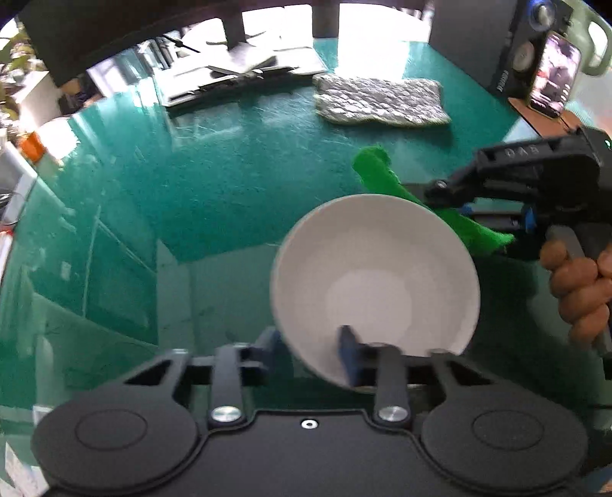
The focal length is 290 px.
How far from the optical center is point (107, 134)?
30.1 cm

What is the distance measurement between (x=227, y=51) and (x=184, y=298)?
0.39m

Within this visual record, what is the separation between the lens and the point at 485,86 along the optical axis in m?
0.33

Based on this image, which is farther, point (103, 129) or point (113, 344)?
point (103, 129)

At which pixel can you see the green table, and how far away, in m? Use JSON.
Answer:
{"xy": [191, 184], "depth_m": 0.244}

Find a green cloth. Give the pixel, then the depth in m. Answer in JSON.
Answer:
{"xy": [386, 180], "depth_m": 0.170}

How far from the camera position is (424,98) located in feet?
0.94

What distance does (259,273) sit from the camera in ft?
0.67

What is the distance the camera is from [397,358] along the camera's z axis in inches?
3.42

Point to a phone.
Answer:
(555,77)

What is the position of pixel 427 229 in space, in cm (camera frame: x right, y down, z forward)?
(5.9, -1.7, 13.5)

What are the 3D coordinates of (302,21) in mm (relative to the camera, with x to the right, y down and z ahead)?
(-21, -620, 532)

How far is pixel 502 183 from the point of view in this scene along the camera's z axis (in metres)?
0.14

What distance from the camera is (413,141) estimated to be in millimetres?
265

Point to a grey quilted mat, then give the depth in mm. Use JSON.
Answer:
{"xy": [383, 101], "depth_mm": 285}

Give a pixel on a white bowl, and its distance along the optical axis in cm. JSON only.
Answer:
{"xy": [375, 275], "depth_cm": 14.3}

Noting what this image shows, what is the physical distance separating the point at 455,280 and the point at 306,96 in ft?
0.93

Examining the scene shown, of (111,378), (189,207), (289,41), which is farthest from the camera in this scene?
(289,41)

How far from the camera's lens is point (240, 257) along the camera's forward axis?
209mm

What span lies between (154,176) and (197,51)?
0.29 meters

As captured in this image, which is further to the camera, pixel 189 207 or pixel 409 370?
pixel 189 207

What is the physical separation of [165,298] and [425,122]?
0.31 m
